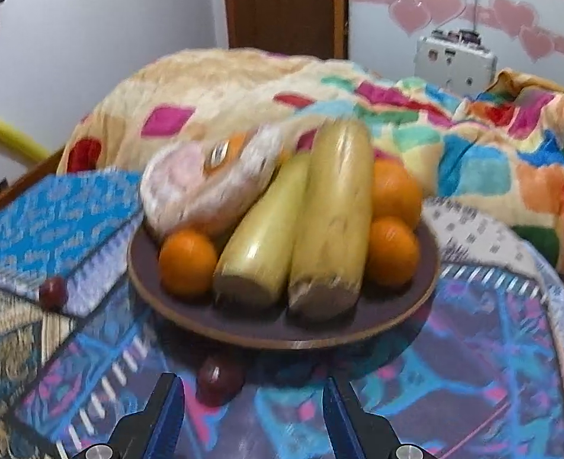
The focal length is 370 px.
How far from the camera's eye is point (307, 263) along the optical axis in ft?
0.54

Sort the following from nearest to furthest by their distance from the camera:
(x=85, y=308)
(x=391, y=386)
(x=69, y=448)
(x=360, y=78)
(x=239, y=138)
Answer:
(x=69, y=448), (x=391, y=386), (x=85, y=308), (x=239, y=138), (x=360, y=78)

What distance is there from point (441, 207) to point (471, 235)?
0.04m

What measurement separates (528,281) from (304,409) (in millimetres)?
186

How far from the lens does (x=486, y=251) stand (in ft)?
0.80

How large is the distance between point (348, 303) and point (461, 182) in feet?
1.33

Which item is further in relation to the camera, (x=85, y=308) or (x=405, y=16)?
(x=405, y=16)

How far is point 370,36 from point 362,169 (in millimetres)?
1965

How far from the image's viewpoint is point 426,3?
62.14 inches

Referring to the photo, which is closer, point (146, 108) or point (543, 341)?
point (543, 341)

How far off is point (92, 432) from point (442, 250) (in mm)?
243

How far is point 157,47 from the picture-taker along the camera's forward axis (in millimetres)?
1927

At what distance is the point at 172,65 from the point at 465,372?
80.6 centimetres

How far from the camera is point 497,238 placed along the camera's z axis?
25.7cm

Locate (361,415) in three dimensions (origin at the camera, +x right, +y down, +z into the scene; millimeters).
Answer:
(22, 49, 88)

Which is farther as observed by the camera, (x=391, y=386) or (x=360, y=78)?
(x=360, y=78)

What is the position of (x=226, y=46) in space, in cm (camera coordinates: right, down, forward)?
(-39.6, -146.0, 261.8)

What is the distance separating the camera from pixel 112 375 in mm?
158

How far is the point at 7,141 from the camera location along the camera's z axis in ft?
3.50

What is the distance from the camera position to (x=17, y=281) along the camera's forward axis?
0.22 m

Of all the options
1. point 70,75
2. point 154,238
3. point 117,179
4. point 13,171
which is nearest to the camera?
point 154,238

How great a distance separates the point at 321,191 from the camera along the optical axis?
181mm

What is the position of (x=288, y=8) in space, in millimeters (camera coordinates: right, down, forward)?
(83, -1620, 2322)
